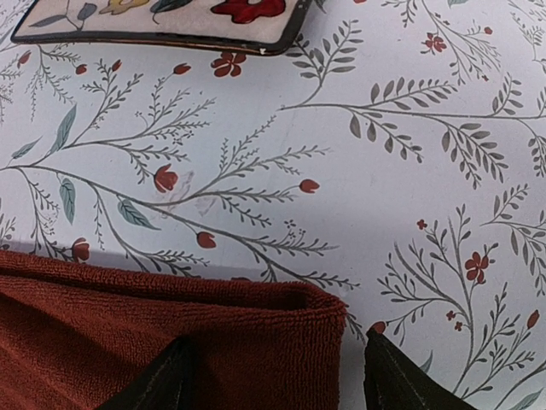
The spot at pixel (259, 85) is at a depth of 12.0 centimetres.
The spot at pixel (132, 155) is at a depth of 11.7 centimetres.
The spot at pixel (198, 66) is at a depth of 12.4 centimetres.
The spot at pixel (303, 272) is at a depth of 10.4 centimetres.
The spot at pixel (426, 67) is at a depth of 11.8 centimetres.
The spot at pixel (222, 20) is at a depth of 11.2 centimetres.
